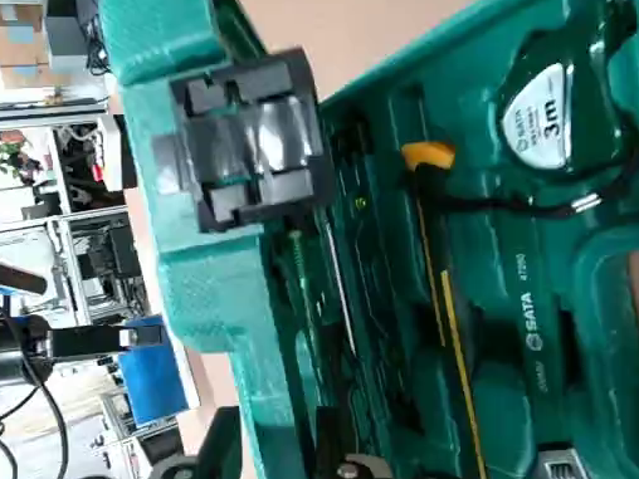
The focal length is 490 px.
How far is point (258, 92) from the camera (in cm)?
12.2
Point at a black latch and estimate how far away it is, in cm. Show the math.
Location: (247, 154)
Opposite edges: (158, 162), (320, 126)
Span in pixels = √((320 - 158)² + (162 - 126)²) = 166 px
Actual span ≈ 4.3 cm
Distance from the camera = focal length × actual span / span in pixels = 490 × 4.3 / 166 = 12.7 cm
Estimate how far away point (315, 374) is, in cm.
15.8
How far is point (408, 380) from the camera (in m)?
0.357
